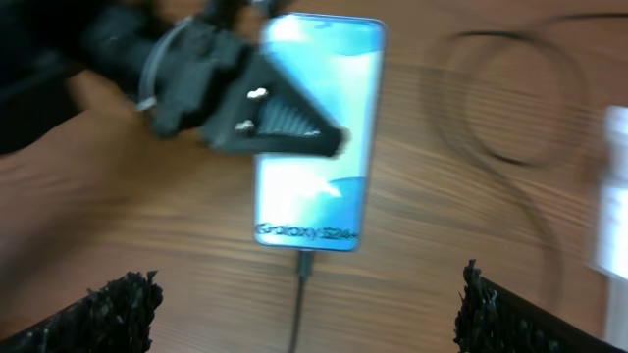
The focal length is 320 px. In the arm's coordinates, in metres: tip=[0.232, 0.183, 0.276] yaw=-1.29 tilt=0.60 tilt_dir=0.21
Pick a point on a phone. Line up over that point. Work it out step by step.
Phone: at (312, 184)
Spot straight below the gripper: (301, 245)
Gap right in the picture ≈ 0.005 m
Gap up in the picture ≈ 0.046 m
Picture right, in the arm's axes = (cos(yaw), sin(yaw)) = (cos(-1.29), sin(-1.29)) = (0.277, -0.961)
Picture up, in the arm's axes = (-sin(yaw), cos(yaw)) = (0.961, 0.277)
Move = gap right · picture right + gap up · picture up = 0.005 · (0.277, -0.961) + 0.046 · (0.961, 0.277) = (0.046, 0.008) m
New position = tip + move = (0.232, 0.183) + (0.046, 0.008) = (0.278, 0.191) m
Distance to move = √(0.046² + 0.008²) = 0.047 m
Lined up before the move (within 0.02 m)? 0.047 ≥ 0.02, so no
